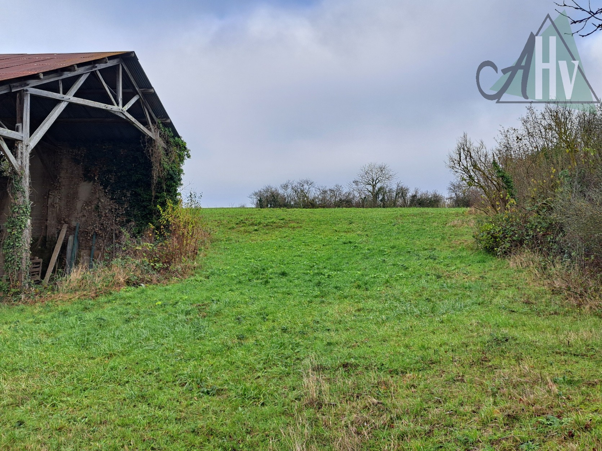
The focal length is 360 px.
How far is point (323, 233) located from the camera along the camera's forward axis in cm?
1680

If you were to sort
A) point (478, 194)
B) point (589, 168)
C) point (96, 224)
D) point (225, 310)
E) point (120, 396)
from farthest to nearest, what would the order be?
point (478, 194) > point (96, 224) > point (589, 168) > point (225, 310) > point (120, 396)

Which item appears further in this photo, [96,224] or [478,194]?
[478,194]

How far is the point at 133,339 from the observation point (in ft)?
18.5

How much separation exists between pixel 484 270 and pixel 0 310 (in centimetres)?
1137

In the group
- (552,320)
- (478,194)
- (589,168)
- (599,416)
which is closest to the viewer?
(599,416)

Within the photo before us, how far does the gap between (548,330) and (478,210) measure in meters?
11.8

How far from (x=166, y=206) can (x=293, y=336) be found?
9.36 m

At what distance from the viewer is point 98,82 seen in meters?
11.3

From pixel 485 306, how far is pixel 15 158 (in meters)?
10.7

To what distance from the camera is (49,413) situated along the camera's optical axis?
12.3 ft

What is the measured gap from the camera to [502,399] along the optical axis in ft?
11.7

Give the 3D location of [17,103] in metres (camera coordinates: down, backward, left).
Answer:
(-2.80, -8.29, 6.49)

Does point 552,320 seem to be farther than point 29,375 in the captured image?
Yes

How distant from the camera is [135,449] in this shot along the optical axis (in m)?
3.20

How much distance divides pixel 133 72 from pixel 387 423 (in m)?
12.0

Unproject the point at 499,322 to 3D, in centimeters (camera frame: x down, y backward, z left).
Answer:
(157, -584, -320)

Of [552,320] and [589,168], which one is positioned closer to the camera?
[552,320]

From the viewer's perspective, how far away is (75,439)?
3311 millimetres

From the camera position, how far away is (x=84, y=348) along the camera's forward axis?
17.6 ft

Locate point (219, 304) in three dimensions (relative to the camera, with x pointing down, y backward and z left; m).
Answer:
(1.66, -7.62, 1.71)

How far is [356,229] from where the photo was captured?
17.3 m

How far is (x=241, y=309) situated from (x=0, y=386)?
3.86m
